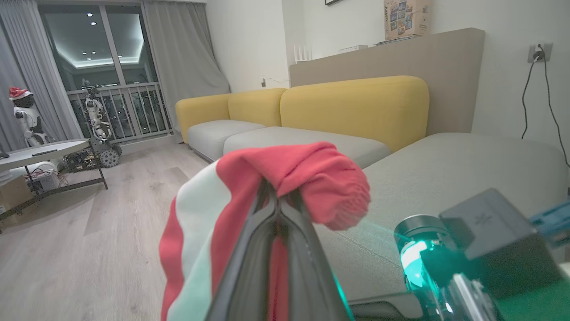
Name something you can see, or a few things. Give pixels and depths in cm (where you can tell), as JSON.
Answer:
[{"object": "red fabric", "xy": [303, 174]}, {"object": "low table", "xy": [40, 149], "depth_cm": 157.0}]

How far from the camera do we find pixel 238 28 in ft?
9.583

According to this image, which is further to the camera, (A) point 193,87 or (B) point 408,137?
(A) point 193,87

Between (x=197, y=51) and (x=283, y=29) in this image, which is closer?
(x=283, y=29)

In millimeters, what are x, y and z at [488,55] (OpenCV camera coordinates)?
(1145, -545, 1153)

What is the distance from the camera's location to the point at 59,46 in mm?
2816

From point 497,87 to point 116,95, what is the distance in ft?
14.233

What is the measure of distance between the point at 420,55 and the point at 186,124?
2682mm

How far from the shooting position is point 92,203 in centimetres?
165.4

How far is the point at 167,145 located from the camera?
339.6 centimetres

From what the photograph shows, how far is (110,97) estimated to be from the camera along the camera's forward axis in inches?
127.10

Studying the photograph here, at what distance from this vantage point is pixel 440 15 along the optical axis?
129.1cm

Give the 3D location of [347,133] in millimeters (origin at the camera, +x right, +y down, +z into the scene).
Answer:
(443, -134, 1503)

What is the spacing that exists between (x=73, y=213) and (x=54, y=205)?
38.7 cm

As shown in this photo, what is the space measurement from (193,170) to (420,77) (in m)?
2.036

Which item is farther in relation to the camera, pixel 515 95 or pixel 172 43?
pixel 172 43

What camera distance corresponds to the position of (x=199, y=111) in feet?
9.558

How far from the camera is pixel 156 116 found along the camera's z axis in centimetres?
360.1
